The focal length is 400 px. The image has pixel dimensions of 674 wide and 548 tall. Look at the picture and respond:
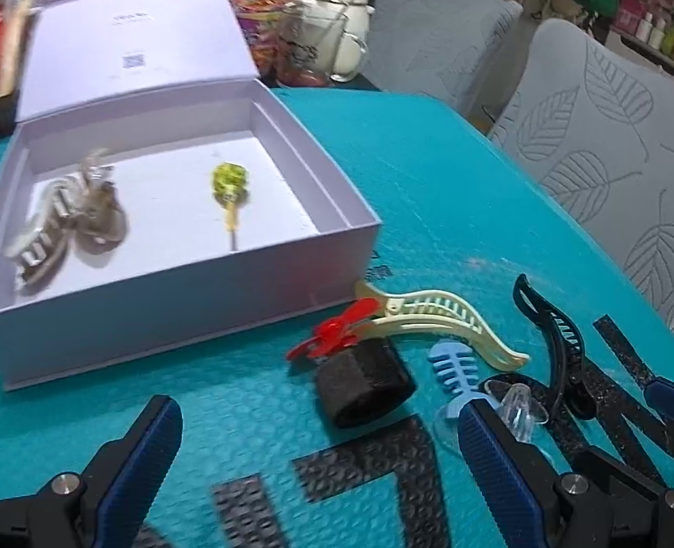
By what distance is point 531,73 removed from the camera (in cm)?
47.1

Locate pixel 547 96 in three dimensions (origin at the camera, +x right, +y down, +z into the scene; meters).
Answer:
(0.292, -0.247, 0.463)

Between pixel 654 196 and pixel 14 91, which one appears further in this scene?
pixel 654 196

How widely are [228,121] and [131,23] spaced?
0.163m

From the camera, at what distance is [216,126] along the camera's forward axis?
0.346 m

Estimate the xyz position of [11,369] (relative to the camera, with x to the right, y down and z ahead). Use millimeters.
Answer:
(-166, 47, 152)

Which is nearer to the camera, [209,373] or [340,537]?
[340,537]

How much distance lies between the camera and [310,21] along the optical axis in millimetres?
446

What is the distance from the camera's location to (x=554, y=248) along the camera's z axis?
32.1cm

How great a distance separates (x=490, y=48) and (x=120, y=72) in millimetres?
597

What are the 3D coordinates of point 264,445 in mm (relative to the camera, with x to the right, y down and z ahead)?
(-33, 80, 173)

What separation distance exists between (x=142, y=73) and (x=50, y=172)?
12.1 centimetres

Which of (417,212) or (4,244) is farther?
(417,212)

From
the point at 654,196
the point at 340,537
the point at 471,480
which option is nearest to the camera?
the point at 340,537

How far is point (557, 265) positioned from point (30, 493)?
1.292 ft

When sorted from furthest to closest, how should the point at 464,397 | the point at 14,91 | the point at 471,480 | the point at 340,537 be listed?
the point at 14,91
the point at 464,397
the point at 471,480
the point at 340,537

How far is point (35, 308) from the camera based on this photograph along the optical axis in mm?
139

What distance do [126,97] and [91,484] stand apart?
1.046 ft

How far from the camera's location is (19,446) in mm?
140

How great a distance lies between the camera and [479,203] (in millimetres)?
346

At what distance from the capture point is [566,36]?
423 mm

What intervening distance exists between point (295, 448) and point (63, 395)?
0.406 feet

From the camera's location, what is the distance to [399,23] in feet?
2.576
